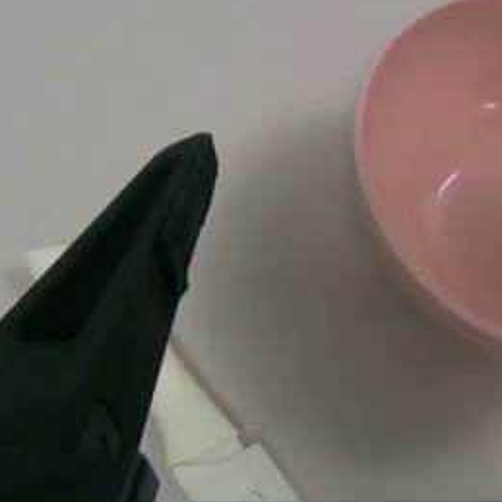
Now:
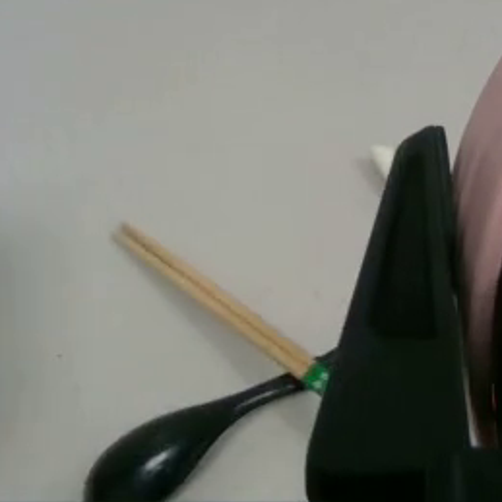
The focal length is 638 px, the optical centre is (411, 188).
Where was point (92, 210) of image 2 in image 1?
out of view
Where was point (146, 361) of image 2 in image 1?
out of view
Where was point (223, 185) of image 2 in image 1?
out of view
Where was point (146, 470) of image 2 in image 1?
out of view
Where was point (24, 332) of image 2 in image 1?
out of view
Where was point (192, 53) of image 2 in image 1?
out of view
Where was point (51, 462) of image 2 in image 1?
out of view
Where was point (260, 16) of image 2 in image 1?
out of view
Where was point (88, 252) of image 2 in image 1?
out of view
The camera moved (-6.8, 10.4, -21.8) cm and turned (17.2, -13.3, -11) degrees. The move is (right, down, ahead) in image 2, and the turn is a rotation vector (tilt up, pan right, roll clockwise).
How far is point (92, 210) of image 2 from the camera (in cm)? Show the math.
Match in image 1: out of view, so can't triangulate
Estimated depth ≈ 42.3 cm
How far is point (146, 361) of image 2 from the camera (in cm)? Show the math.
Match in image 1: out of view, so can't triangulate
Estimated depth ≈ 35.3 cm
